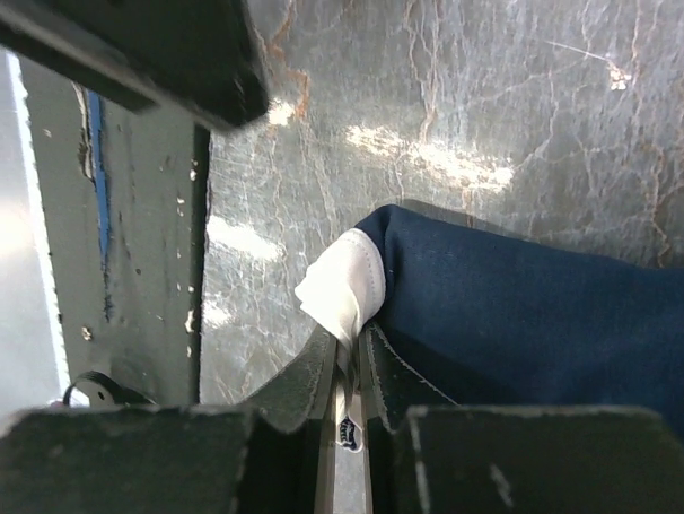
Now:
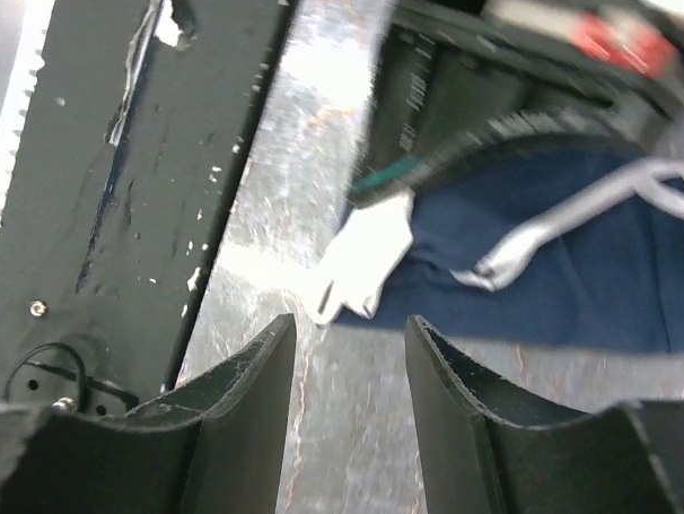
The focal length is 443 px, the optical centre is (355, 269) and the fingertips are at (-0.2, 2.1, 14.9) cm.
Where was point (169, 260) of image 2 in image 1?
[167, 299]
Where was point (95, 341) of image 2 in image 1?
[134, 365]
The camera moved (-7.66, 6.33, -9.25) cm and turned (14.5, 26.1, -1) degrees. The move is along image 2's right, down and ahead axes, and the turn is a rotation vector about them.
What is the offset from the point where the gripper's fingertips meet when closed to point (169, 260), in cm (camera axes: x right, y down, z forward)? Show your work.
Same point in image 1: (167, 299)
Lens distortion: small
Without the rotation = (167, 299) rotated by (-14.5, -26.1, 1) degrees = (-187, 450)
Shift in x = -187 - 169 = -356 px
Pixels from centre = -187 - 355 = -542 px
Depth = (focal length · move right - pixels from centre · move ahead) / shift = (443 · (-7.66) - (-542) · (-9.25)) / (-356) = (-3393.38 - 5013.5) / (-356) = -8406.88 / (-356) = 23.6 cm
Right of the camera = (x - centre x) · depth / focal length = (169 - 355) · 23.6 / 443 = -9.9 cm
Down from the camera = (y - centre y) · depth / focal length = (260 - 269) · 23.6 / 443 = -0.5 cm
Offset = (right, down, depth) - fingertips = (-9.9, -0.5, 23.6) - (-0.2, 2.1, 14.9) = (-9.7, -2.6, 8.7) cm
Between the fingers? no
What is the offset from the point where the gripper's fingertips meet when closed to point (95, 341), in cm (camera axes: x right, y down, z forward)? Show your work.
Same point in image 1: (134, 365)
Lens distortion: small
Without the rotation = (134, 365) rotated by (-14.5, -26.1, 1) degrees = (-295, 574)
Shift in x = -295 - 95 = -390 px
Pixels from centre = -295 - 355 = -650 px
Depth = (focal length · move right - pixels from centre · move ahead) / shift = (443 · (-7.66) - (-650) · (-9.25)) / (-390) = (-3393.38 - 6012.5) / (-390) = -9405.88 / (-390) = 24.1 cm
Right of the camera ≈ -14.3 cm
Down from the camera ≈ 4.0 cm
Offset = (right, down, depth) - fingertips = (-14.3, 4.0, 24.1) - (-0.2, 2.1, 14.9) = (-14.1, 1.9, 9.2) cm
Between the fingers? no
